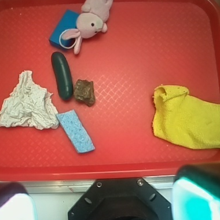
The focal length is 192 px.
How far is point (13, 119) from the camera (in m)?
0.28
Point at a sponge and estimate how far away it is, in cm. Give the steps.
Location: (75, 131)
Endpoints: (64, 112), (87, 152)
Apparent size = √((87 - 64)² + (152 - 112)²) = 46 px
Real size ≈ 6.7 cm
Distance = focal length · real size / apparent size = 192 · 6.7 / 46 = 28.0 cm
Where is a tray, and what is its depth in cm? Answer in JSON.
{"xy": [161, 158], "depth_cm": 28.7}
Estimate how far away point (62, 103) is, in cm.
29.0
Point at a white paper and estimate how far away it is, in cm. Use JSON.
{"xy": [28, 104], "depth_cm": 27.5}
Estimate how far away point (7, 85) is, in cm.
29.1
